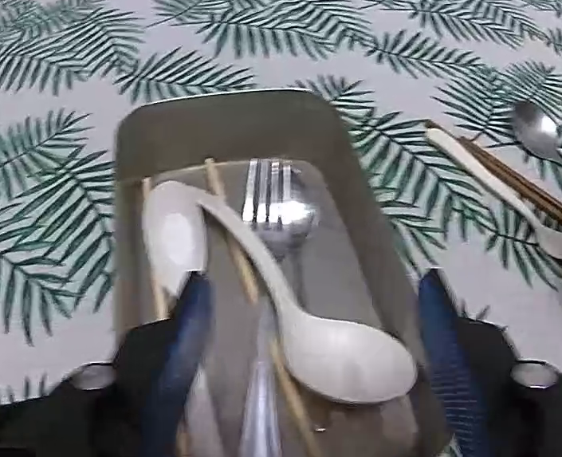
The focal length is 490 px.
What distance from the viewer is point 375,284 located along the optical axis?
24.8cm

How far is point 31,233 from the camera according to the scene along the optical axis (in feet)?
0.882

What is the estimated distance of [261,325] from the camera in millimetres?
241

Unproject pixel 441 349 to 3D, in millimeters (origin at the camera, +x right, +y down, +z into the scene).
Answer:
(35, 28, 103)

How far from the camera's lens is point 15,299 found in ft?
0.792

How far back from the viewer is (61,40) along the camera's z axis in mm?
395

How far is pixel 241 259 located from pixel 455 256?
122 millimetres

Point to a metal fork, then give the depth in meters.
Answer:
[258,191], 0.284 meters

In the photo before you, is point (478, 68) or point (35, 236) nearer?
point (35, 236)

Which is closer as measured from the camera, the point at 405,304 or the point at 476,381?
the point at 476,381

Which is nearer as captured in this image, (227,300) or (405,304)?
(405,304)

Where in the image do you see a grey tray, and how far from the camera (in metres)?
(228, 120), 0.281 metres

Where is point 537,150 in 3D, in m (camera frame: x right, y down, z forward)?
(0.189, -0.053, 0.323)

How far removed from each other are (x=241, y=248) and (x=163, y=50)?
21.4cm

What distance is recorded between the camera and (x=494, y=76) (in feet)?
1.272

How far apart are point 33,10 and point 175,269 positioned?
368 millimetres

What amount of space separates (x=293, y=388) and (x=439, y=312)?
0.130 metres

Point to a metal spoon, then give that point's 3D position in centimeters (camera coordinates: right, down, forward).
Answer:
[536, 128], at (18.8, -7.0, 32.0)

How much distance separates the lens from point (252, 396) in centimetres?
21.8

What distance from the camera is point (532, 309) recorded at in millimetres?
251

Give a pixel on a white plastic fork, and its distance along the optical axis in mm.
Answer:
[524, 207], 291 mm
